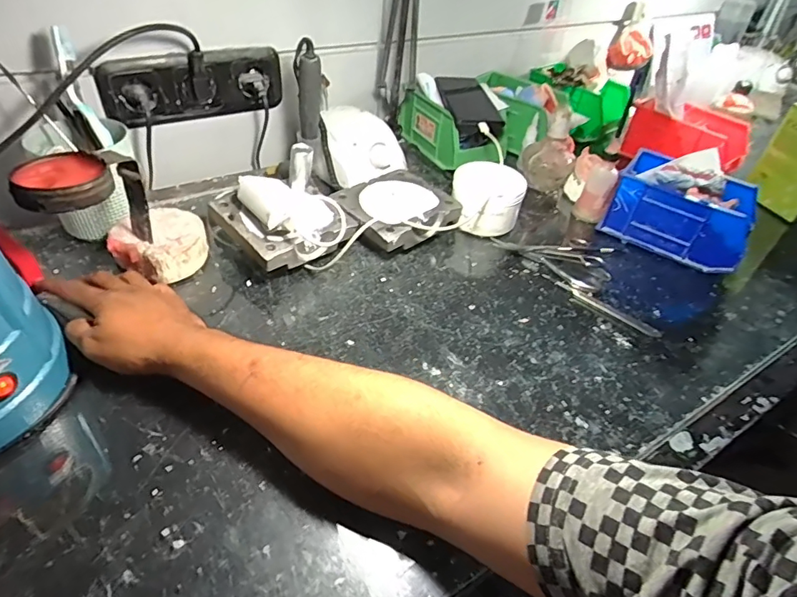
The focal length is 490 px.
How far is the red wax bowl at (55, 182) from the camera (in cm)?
41.7
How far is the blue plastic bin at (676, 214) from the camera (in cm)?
62.3
